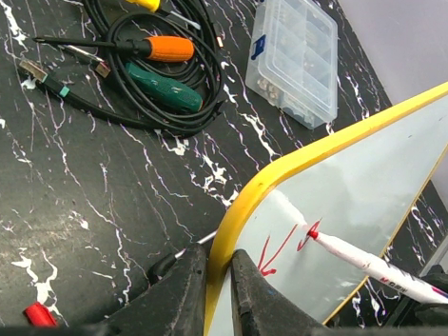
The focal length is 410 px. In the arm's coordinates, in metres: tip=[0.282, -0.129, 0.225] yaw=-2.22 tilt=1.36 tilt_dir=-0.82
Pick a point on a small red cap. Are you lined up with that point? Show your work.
Small red cap: at (39, 314)
Where the gripper would land, going straight down: (217, 252)
Gap right in the picture ~ -0.005 m
Gap up in the picture ~ 0.004 m
Picture right, in the arm's axes = (cos(yaw), sin(yaw)) = (cos(-2.22), sin(-2.22)) = (-0.605, -0.797)
Picture up, in the arm's axes = (-sin(yaw), cos(yaw)) = (0.797, -0.605)
Move = gap right * picture right + gap up * picture up = -0.005 * (-0.605, -0.797) + 0.004 * (0.797, -0.605) = (0.006, 0.002) m
Goal = tip + move = (0.282, -0.129) + (0.006, 0.002) = (0.288, -0.127) m
Length of the move = sqrt(0.006**2 + 0.002**2) = 0.006 m
Lined up (within 0.02 m)? 0.006 < 0.02, so yes
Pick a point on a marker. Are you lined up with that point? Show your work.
Marker: at (374, 266)
Where the gripper would land, going straight down: (217, 252)
Gap right in the picture ~ 0.091 m
Gap up in the picture ~ 0.009 m (measured in the arm's xy plane; from this camera angle, the point appears below the landing spot)
Picture right, in the arm's axes = (cos(yaw), sin(yaw)) = (cos(-2.22), sin(-2.22)) = (-0.605, -0.797)
Picture up, in the arm's axes = (-sin(yaw), cos(yaw)) = (0.797, -0.605)
Move = gap right * picture right + gap up * picture up = 0.091 * (-0.605, -0.797) + 0.009 * (0.797, -0.605) = (-0.048, -0.078) m
Goal = tip + move = (0.282, -0.129) + (-0.048, -0.078) = (0.234, -0.207) m
Length of the move = sqrt((-0.048)**2 + (-0.078)**2) = 0.092 m
Lined up (within 0.02 m)? 0.092 >= 0.02, so no
